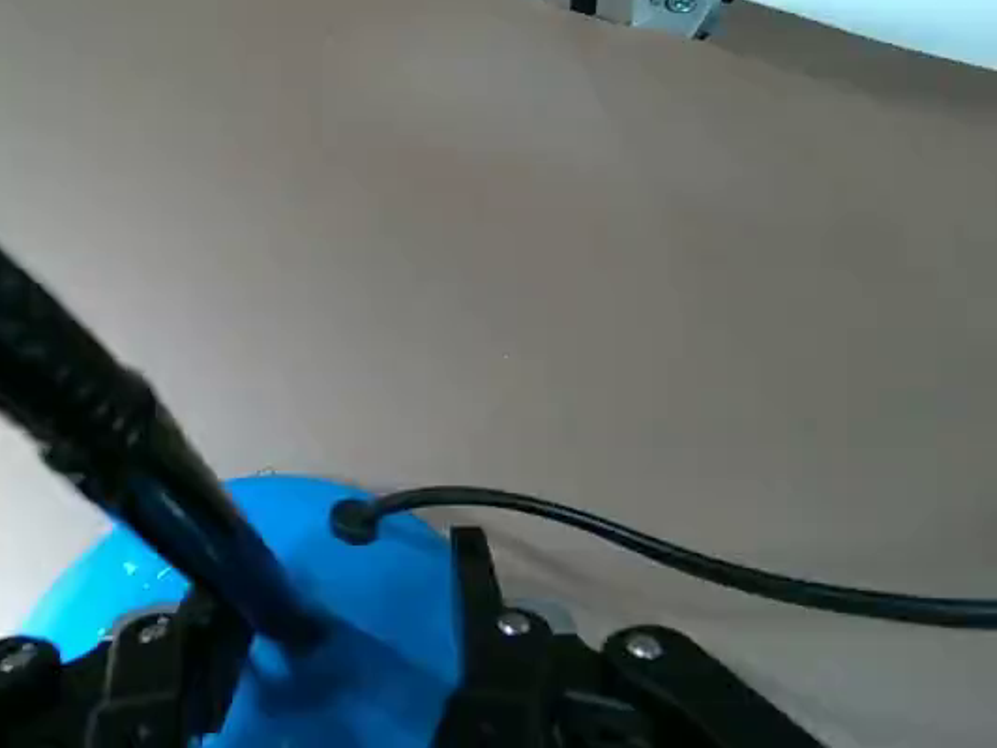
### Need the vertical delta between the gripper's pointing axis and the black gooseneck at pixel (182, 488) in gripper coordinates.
Up by 44 millimetres.

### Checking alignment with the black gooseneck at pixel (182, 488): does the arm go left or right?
Left.

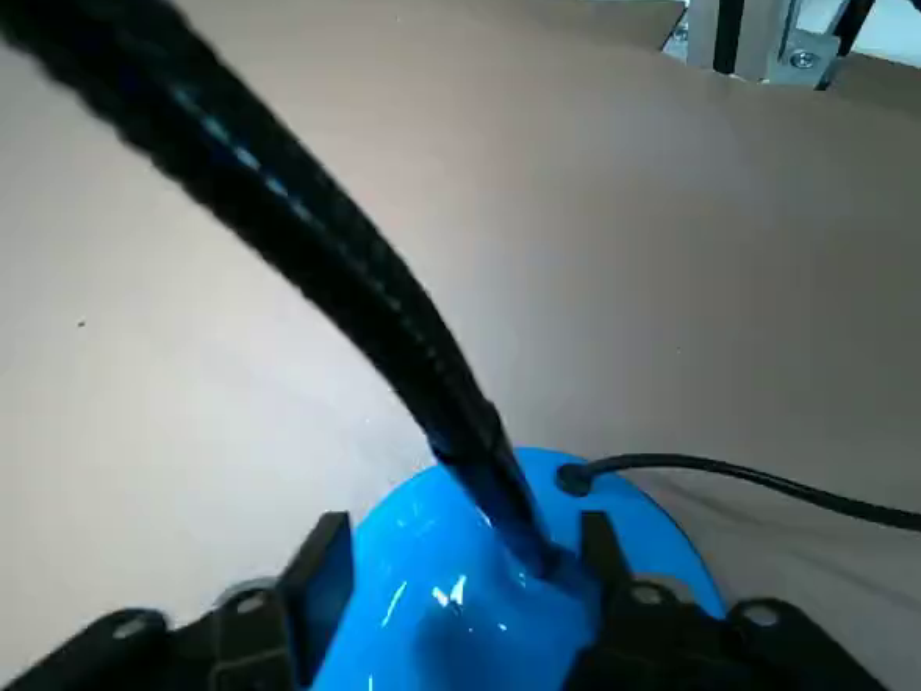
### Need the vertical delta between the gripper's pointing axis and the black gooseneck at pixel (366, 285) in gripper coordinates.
Up by 68 millimetres.

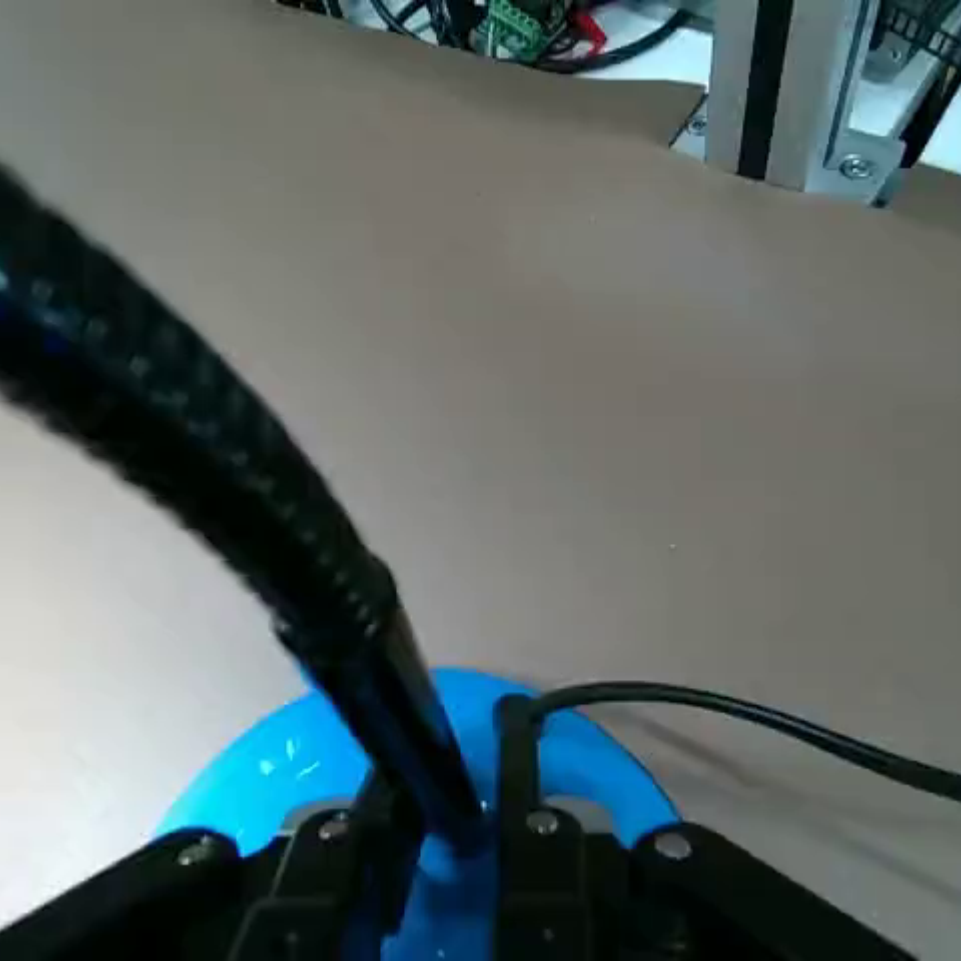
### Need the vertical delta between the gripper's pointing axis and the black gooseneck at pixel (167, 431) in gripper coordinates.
Up by 70 millimetres.

